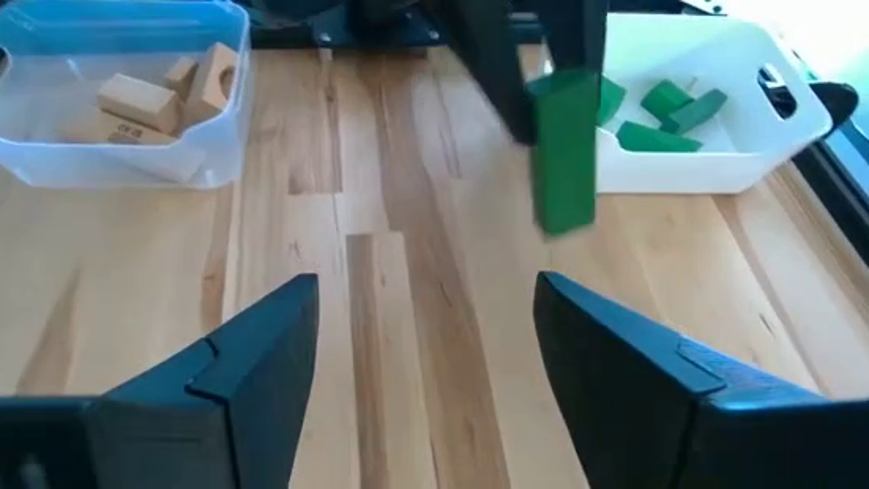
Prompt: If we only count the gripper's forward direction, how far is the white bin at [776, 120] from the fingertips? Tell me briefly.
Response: 32.0 cm along the approach axis.

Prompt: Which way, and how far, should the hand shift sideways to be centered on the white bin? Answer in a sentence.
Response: It's 31.1 cm to the right.

